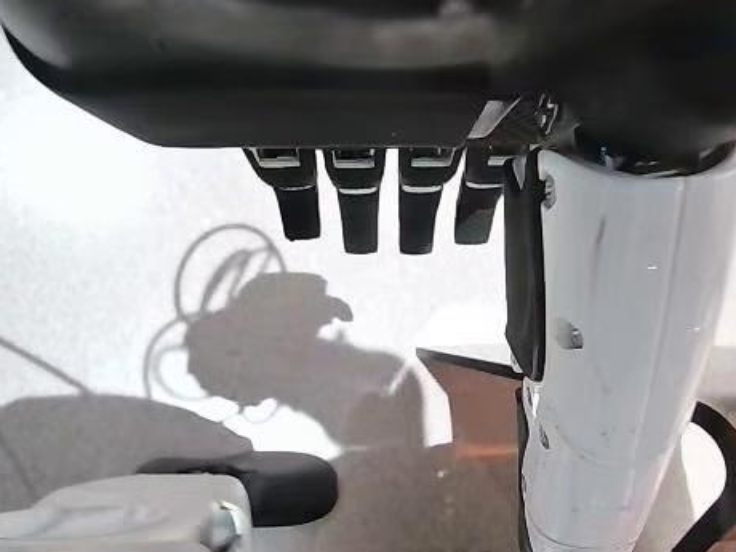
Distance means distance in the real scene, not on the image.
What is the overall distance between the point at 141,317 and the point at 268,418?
14.8cm

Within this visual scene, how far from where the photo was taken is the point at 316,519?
0.46m

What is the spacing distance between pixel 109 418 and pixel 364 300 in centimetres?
25.1

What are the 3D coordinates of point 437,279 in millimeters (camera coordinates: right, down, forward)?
(75, 4, 553)

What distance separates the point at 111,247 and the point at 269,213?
0.15 m

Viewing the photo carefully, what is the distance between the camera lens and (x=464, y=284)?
0.56 metres

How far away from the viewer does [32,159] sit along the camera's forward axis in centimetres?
49.9

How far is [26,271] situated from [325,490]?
0.33 metres

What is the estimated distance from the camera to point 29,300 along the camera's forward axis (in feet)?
1.54

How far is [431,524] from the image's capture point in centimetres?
49.0

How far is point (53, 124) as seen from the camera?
51.2 cm

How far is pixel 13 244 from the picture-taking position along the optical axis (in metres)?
0.48

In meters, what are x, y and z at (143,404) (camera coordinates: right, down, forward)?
(-0.198, 0.114, 0.466)

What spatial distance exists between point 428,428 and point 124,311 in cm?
30.7

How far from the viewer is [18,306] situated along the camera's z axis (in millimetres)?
466

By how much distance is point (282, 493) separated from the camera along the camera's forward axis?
45.2 centimetres

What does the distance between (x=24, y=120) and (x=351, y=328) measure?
36.5 centimetres

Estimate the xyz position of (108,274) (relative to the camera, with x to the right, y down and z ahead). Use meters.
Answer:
(-0.238, -0.001, 0.487)
